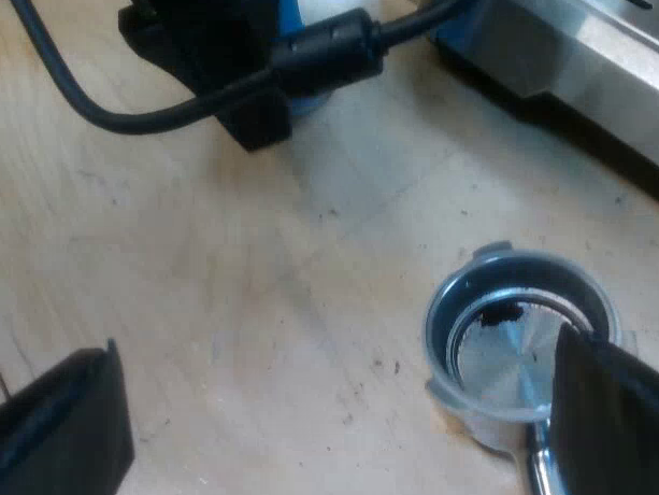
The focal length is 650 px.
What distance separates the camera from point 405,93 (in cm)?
32.3

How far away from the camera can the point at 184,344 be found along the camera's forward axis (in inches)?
10.21

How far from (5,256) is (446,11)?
221mm

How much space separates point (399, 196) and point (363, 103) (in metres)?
0.06

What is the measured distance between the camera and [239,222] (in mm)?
291

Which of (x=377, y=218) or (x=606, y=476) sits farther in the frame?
(x=377, y=218)

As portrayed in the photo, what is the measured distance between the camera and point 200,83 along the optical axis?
233mm

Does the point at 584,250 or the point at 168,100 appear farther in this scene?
the point at 168,100

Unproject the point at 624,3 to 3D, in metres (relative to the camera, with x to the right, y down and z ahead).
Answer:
(0.114, -0.094, 0.256)

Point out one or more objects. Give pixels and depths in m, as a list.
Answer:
- wooden table [252,255]: 0.280 m
- holder [504,352]: 0.237 m
- machine [585,40]: 0.255 m

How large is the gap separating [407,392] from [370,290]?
0.04 meters

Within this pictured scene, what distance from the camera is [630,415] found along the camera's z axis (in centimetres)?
8.7

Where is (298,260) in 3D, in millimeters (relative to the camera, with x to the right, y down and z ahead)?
(-13, 6, 275)

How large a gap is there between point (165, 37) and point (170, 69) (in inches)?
0.60

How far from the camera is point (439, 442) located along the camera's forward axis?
227 millimetres

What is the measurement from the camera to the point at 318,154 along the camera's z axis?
1.009 feet

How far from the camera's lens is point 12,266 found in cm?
29.1

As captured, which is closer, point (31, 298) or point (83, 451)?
point (83, 451)
